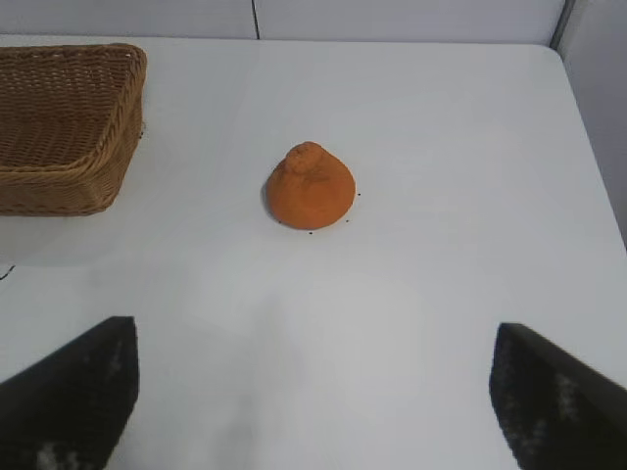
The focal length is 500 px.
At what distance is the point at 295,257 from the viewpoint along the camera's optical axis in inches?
17.59

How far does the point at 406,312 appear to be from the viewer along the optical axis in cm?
40.9

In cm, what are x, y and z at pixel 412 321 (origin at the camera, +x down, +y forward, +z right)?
(7.8, 40.4, 7.7)

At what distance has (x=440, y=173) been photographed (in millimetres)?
512

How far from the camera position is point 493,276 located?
43.1 centimetres

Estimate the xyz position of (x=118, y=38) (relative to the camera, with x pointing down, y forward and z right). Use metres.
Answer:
(-0.253, 0.691, -0.271)

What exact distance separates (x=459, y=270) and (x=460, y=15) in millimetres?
372

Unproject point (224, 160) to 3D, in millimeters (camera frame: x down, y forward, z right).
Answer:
(-67, 528, -97)

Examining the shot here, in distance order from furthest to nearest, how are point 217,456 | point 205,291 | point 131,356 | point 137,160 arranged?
point 137,160 > point 205,291 > point 217,456 > point 131,356

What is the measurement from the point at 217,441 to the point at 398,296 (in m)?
0.178

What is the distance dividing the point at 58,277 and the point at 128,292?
6.6 cm

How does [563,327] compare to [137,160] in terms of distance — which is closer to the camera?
[563,327]

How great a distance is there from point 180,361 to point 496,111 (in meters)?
0.432

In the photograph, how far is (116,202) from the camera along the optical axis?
0.490m

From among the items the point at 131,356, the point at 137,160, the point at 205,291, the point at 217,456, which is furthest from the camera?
the point at 137,160

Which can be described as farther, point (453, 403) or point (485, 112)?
point (485, 112)

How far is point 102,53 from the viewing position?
523 mm

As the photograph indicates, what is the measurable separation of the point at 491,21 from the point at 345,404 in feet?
1.703

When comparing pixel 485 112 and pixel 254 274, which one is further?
pixel 485 112

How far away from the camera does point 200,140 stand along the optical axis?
54.8 centimetres

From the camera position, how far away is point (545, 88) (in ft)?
1.980

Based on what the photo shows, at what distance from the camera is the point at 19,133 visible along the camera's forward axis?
550mm

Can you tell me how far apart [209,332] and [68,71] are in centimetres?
33.2
